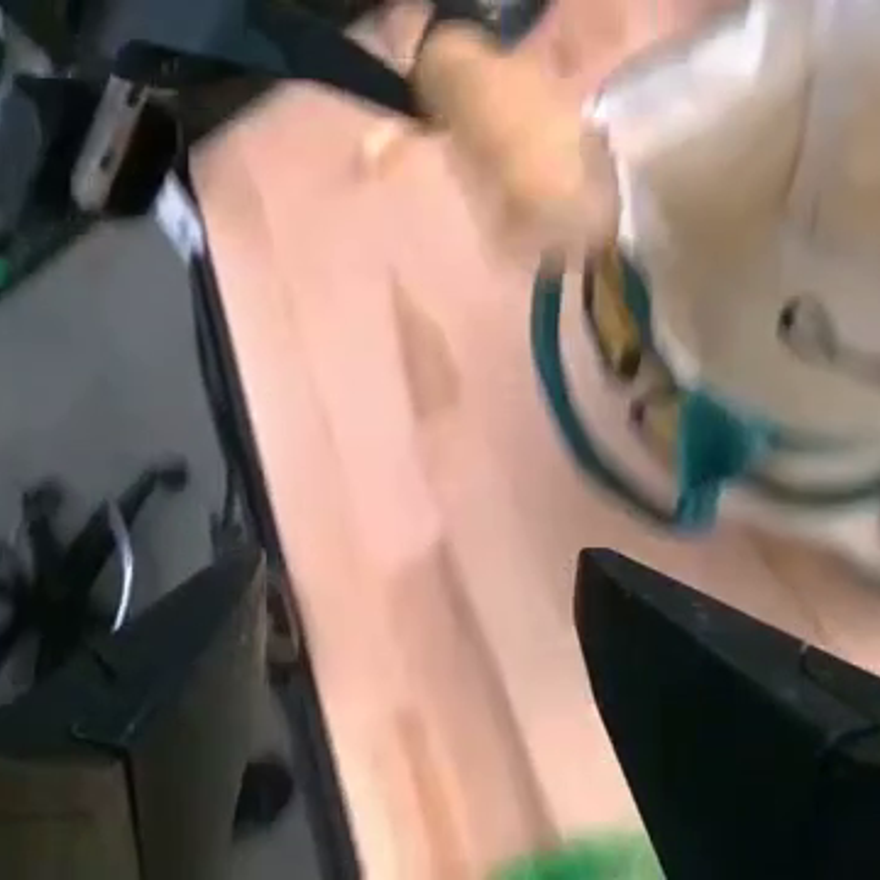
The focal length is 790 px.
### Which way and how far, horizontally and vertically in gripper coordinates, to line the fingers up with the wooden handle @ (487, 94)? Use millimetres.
To line the gripper up with the wooden handle @ (487, 94) in its own frame, it should move 17 mm right and 66 mm up.

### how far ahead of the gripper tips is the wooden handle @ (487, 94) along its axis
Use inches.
3.5 in in the pointing direction.

